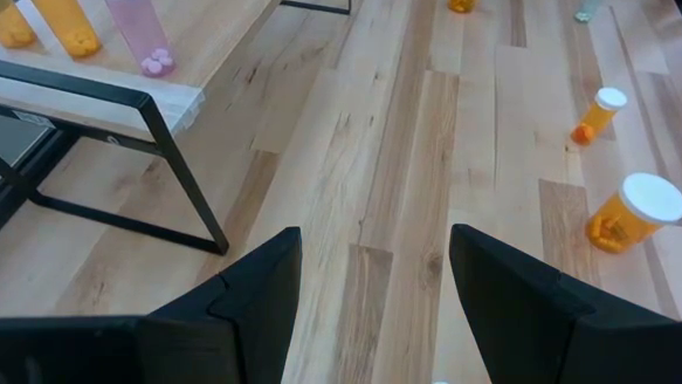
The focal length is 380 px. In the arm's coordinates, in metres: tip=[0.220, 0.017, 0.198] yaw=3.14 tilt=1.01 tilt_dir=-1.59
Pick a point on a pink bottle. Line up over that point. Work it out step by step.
Pink bottle: pixel (132, 21)
Spot straight below the gripper: (347, 381)
Offset right in the image ≈ -0.131 m
Offset up in the image ≈ 0.157 m
Image right, in the arm's axes = (cos(yaw), sin(yaw)) = (cos(3.14), sin(3.14)) = (-1.000, 0.002)
Image up, in the arm's axes = (-sin(yaw), cos(yaw)) = (-0.002, -1.000)
Move = offset right × image right + offset up × image up = -0.131 × (-1.000, 0.002) + 0.157 × (-0.002, -1.000) = (0.131, -0.157) m
Target = tip + move = (0.220, 0.017) + (0.131, -0.157) = (0.351, -0.140) m
Length of the move = √(0.131² + (-0.157)²) = 0.204 m
Lined up before moving (within 0.02 m)? 0.204 ≥ 0.02, so no
